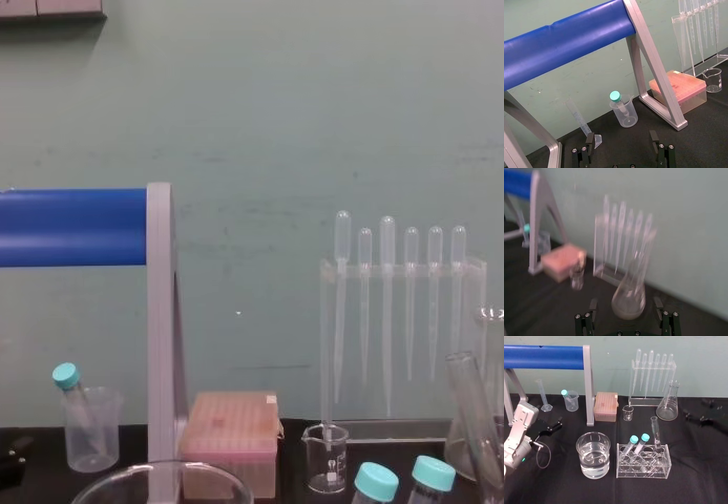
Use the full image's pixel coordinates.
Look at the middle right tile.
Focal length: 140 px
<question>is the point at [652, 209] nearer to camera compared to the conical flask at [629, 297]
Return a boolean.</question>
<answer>False</answer>
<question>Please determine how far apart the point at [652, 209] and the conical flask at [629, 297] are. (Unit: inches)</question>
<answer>It comes to 15.9 in.</answer>
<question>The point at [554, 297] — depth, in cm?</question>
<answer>That's 36.1 cm.</answer>
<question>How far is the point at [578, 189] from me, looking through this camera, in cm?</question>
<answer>Its depth is about 75.6 cm.</answer>
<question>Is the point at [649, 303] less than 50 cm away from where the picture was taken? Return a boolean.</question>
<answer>True</answer>
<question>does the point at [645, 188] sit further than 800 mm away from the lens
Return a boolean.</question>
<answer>False</answer>
